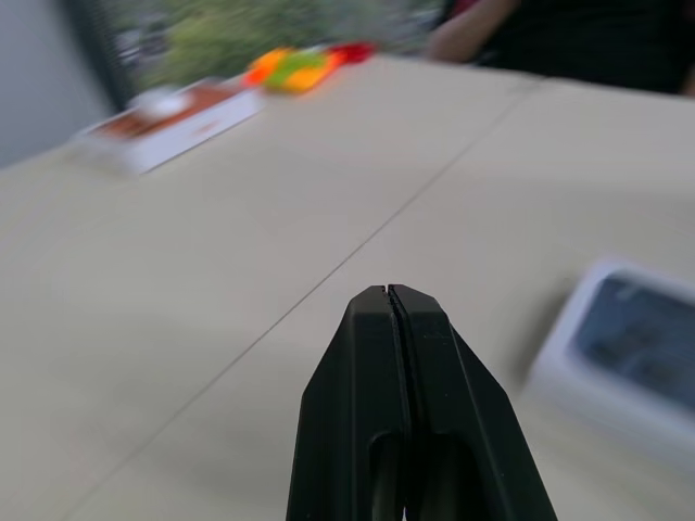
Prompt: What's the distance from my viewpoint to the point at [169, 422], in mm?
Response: 201 millimeters.

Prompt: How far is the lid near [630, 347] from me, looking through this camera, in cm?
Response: 18.8 centimeters.

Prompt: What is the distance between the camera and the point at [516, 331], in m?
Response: 0.221 meters.

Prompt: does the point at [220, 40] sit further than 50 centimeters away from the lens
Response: Yes.

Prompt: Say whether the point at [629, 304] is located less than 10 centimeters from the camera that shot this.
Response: No.

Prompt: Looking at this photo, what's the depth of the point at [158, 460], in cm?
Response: 18.7 centimeters.

